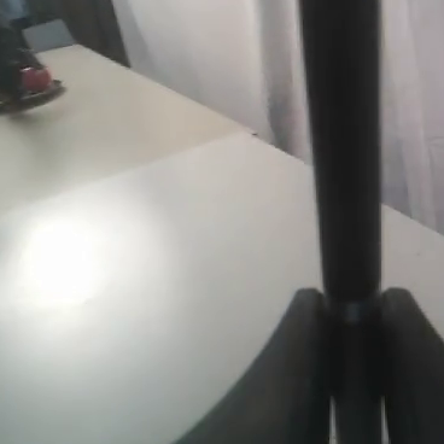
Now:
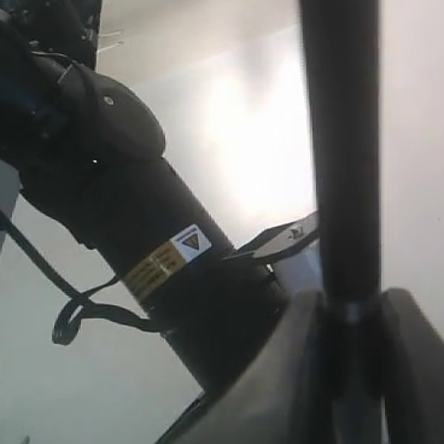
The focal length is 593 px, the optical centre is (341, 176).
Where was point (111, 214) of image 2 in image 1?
out of view
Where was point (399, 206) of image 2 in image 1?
[187, 413]
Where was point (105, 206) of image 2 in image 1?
out of view
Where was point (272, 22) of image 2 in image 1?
[62, 179]
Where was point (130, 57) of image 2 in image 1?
out of view
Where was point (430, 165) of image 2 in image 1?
[219, 362]
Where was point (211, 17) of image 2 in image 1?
out of view
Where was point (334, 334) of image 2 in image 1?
on the gripper
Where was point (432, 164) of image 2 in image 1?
[221, 360]
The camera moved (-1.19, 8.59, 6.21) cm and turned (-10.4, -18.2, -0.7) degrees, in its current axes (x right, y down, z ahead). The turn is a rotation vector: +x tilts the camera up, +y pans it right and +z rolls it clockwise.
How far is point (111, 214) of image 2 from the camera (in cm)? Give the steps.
Same point in image 1: out of view, so can't triangulate
Estimated depth ≈ 31.1 cm
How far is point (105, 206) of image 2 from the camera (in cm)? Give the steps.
Same point in image 1: out of view, so can't triangulate
Estimated depth ≈ 31.1 cm
